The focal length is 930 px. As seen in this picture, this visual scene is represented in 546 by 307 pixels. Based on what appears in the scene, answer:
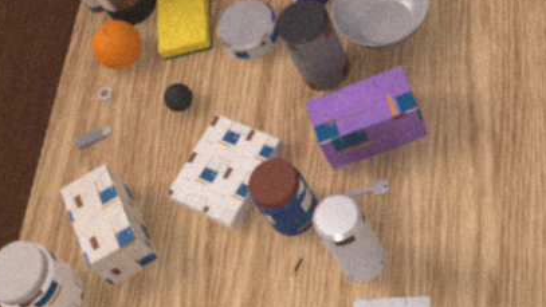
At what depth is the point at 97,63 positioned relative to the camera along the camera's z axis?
4.458 ft

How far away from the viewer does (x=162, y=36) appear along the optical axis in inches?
51.62

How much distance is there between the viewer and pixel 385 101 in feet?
3.611

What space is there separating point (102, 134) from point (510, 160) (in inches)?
21.54

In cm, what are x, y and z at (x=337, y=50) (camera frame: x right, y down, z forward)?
(8.1, -12.9, 116.5)

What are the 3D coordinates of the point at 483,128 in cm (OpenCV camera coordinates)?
(25.3, -3.1, 112.8)

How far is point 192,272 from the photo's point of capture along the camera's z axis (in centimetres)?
115.6

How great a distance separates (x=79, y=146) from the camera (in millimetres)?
1290

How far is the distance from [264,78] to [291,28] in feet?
0.469

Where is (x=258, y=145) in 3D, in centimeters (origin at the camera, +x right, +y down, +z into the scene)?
(-1.9, -1.0, 118.5)

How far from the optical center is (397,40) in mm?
1168

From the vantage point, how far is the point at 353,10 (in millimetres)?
1246

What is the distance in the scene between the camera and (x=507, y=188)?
108.4 cm

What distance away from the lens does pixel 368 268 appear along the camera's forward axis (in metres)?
1.053
